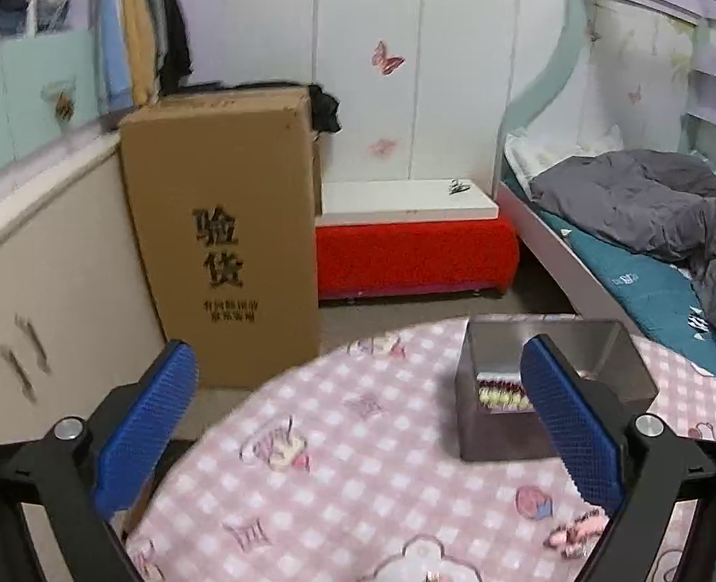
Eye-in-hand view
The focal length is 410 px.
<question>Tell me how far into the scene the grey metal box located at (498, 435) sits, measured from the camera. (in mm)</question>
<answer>262 mm.</answer>
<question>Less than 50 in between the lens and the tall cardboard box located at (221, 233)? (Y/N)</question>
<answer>Y.</answer>
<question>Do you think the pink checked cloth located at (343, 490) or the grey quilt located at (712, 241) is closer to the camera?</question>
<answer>The pink checked cloth.</answer>
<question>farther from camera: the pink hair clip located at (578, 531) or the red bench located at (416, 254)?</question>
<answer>The red bench.</answer>
